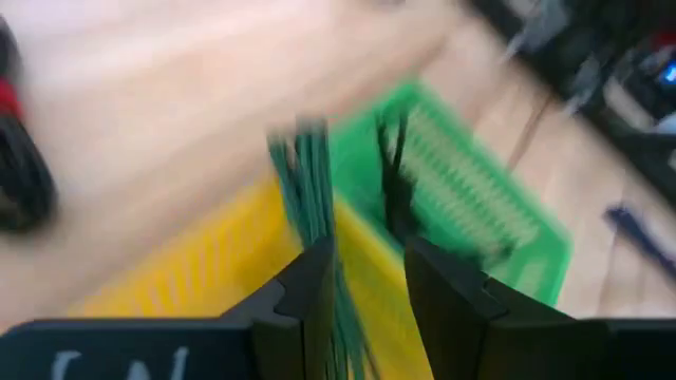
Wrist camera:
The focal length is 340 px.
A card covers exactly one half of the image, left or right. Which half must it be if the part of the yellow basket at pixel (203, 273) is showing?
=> Right.
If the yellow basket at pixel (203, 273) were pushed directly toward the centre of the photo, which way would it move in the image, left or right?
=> Right.
